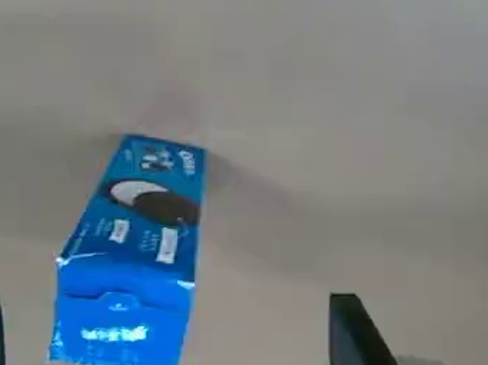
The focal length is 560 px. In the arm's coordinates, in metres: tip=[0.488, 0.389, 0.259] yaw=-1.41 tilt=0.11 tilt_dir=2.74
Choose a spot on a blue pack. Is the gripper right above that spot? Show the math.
Blue pack: pixel (130, 254)
Spot straight below the gripper: (212, 109)
Error right in the picture ≈ -0.029 m
Error up in the picture ≈ -0.032 m
Picture right, in the arm's axes = (cos(yaw), sin(yaw)) = (cos(-1.41), sin(-1.41)) = (0.160, -0.987)
Picture up, in the arm's axes = (-sin(yaw), cos(yaw)) = (0.987, 0.160)
Move = error right × picture right + error up × picture up = -0.029 × (0.160, -0.987) + (-0.032) × (0.987, 0.160) = (-0.036, 0.024) m
Goal = tip + move = (0.488, 0.389) + (-0.036, 0.024) = (0.452, 0.413) m
Distance to move = √((-0.036)² + 0.024²) = 0.043 m
Lined up (within 0.02 m)? 0.043 ≥ 0.02, so no
